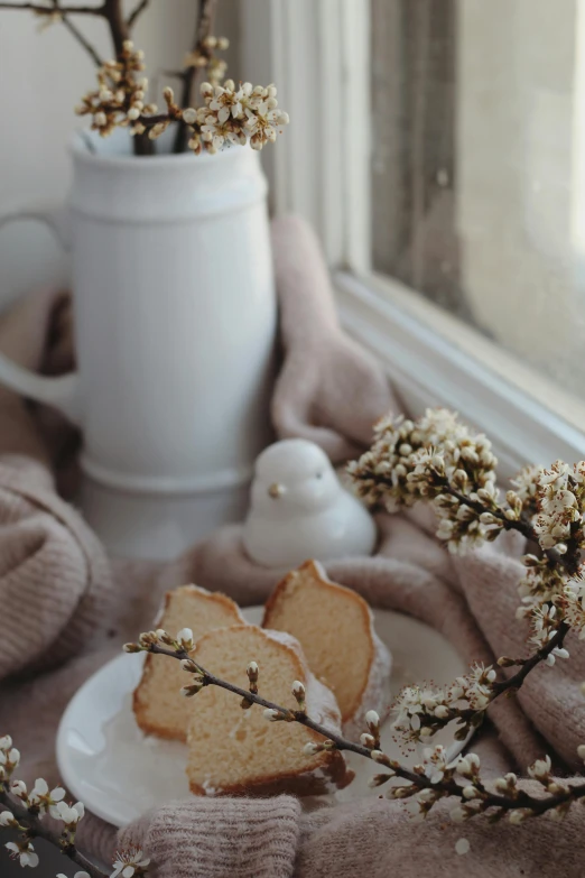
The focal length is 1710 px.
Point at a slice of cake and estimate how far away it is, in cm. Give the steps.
Pixel: (334, 641)
Endpoints: (291, 572), (379, 713)
Size in the image = sqrt((379 - 291)^2 + (713 - 572)^2) = 166 px
Physical size: about 8.5 cm
Distance from the camera = focal length * physical size / size in the image = 1710 * 8.5 / 166 = 87.6 cm
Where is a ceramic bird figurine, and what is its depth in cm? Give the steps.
Pixel: (303, 509)
Endpoints: (257, 459), (346, 555)
Size in the image = sqrt((346 - 257)^2 + (555 - 459)^2) = 131 px
Physical size: about 7.5 cm
Distance from the camera = focal length * physical size / size in the image = 1710 * 7.5 / 131 = 97.9 cm
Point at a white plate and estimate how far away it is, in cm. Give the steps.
Pixel: (158, 765)
Endpoints: (57, 761), (464, 667)
Size in the image = sqrt((464 - 57)^2 + (761 - 667)^2) = 418 px
Physical size: about 21.0 cm
Distance from the camera = focal length * physical size / size in the image = 1710 * 21.0 / 418 = 85.9 cm
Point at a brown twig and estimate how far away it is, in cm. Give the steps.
Pixel: (393, 764)
Endpoints: (148, 649), (582, 797)
Size in the image = sqrt((582 - 148)^2 + (797 - 649)^2) = 459 px
Physical size: about 17.8 cm
Distance from the camera = focal length * physical size / size in the image = 1710 * 17.8 / 459 = 66.3 cm
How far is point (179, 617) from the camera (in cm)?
90.0
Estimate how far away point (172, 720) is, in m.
0.866
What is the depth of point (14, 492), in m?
1.006
